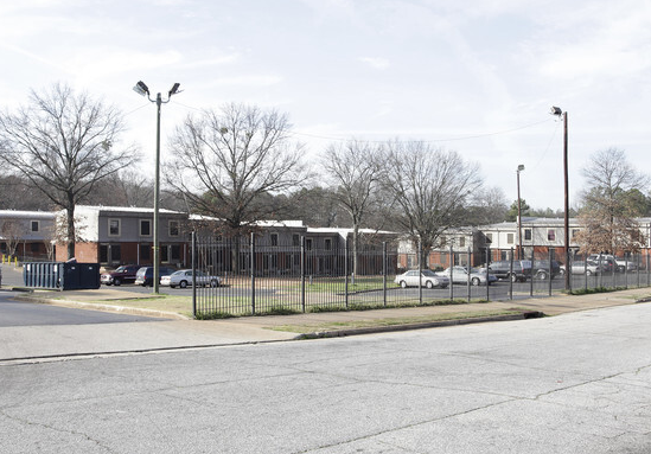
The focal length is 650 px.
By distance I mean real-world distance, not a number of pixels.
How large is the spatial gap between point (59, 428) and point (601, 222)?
69.1 meters

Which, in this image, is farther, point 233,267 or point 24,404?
point 233,267

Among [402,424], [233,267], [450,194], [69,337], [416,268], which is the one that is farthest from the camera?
[450,194]

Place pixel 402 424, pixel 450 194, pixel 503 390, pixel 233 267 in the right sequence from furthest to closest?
pixel 450 194 → pixel 233 267 → pixel 503 390 → pixel 402 424

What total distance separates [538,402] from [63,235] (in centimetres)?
5752

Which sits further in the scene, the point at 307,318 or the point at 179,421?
the point at 307,318

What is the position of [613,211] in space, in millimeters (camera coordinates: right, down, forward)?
(29979, -1598, 67686)

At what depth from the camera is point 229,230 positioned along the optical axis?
55.9 meters

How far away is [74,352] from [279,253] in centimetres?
901

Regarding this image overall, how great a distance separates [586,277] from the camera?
35108mm

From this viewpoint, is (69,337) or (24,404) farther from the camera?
(69,337)

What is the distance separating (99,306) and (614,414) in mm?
18755

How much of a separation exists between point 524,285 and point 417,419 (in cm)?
2639

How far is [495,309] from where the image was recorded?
78.7 feet

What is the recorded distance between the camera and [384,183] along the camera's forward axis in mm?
58826

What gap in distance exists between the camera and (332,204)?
219 feet

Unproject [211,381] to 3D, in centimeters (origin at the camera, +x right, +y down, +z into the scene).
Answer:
(-169, 229, 970)

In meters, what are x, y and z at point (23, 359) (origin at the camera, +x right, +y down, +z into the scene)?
(-5.46, 2.40, 11.83)

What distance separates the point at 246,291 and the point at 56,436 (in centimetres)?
1344

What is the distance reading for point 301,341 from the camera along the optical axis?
49.8 feet

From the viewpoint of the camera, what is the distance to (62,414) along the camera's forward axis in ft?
24.6

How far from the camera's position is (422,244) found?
184 feet

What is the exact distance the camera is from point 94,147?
58.7m
